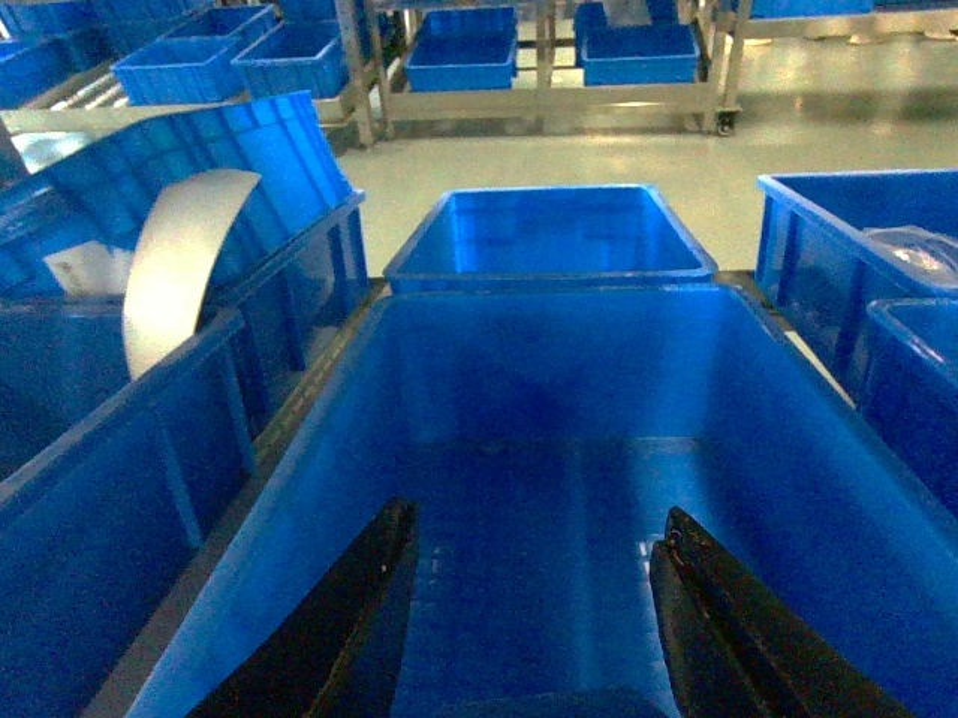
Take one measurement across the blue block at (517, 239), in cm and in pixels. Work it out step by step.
True span ≈ 31.6 cm
Opposite edges: (406, 243), (691, 233)
Span in the image = √((691 - 406)² + (243 - 233)²) = 285 px
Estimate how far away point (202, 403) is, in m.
0.487
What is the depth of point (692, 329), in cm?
53.4
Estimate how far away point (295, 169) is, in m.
0.758
